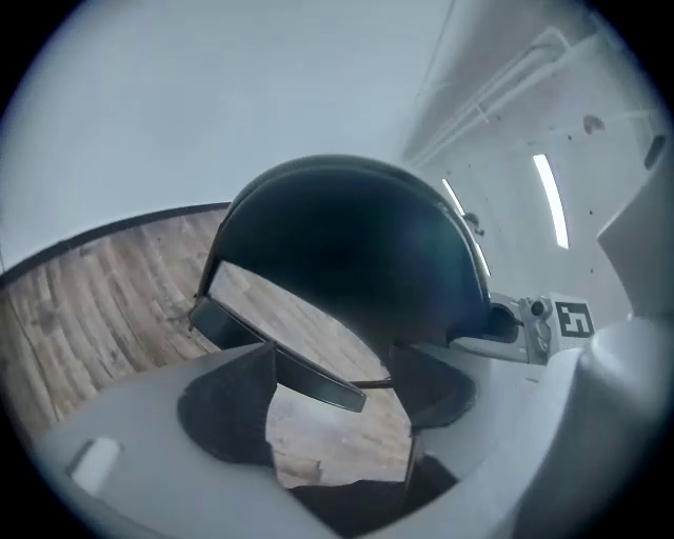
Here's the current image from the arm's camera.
The direct distance between the surface at 377,138 and the surface at 328,144 works out to 1.00 meters.
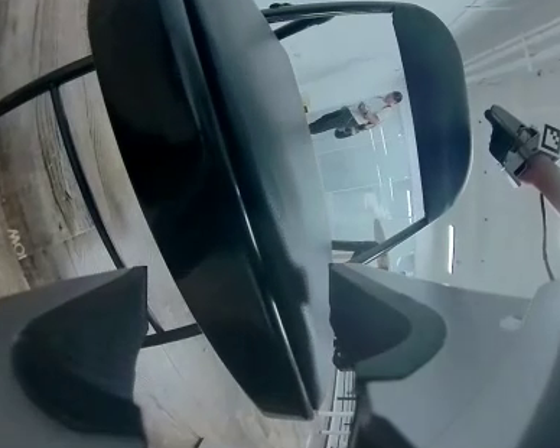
The direct distance between the surface at 78,15 and the surface at 341,81 works out to 3.82 meters.
